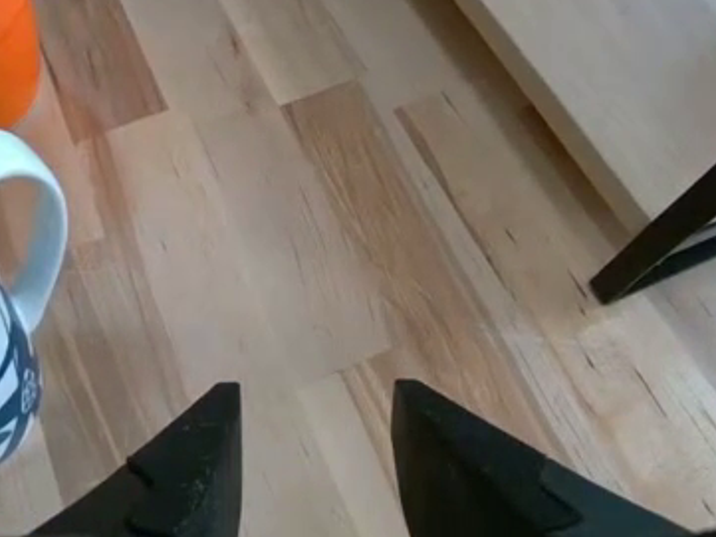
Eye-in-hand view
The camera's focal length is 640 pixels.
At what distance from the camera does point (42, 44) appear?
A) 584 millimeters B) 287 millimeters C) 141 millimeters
B
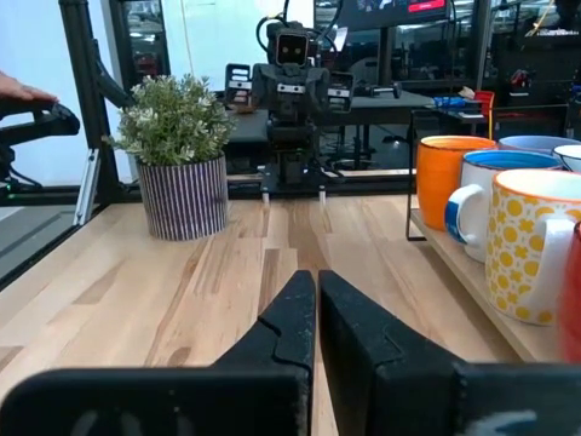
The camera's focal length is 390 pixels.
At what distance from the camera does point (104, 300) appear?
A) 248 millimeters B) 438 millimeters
B
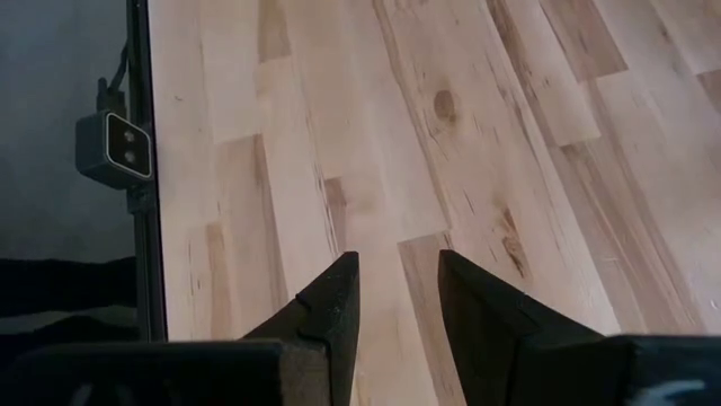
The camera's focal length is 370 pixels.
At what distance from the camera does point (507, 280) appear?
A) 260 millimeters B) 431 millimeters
A
